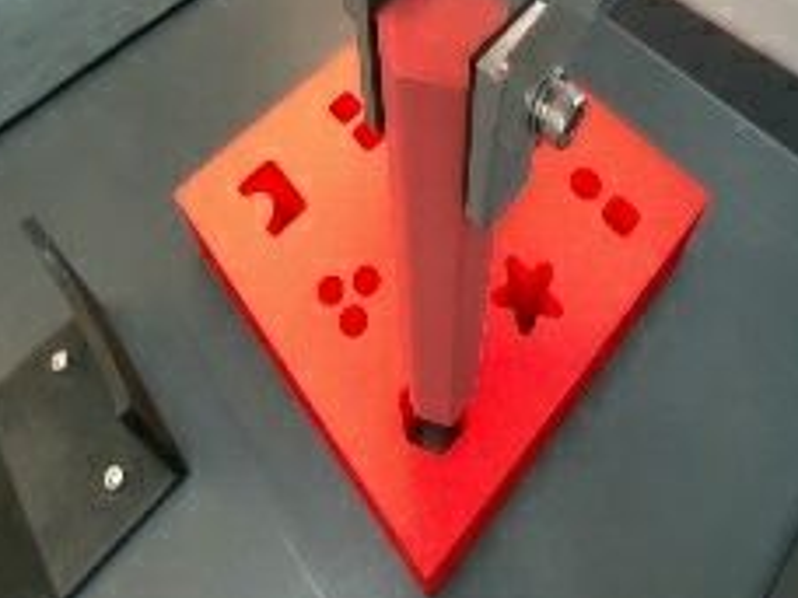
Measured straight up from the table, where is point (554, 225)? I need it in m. 0.049
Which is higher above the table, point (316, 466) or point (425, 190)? point (425, 190)
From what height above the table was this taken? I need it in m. 0.306
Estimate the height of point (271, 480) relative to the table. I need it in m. 0.000
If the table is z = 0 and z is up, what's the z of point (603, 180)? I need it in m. 0.050
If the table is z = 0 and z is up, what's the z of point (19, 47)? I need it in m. 0.028
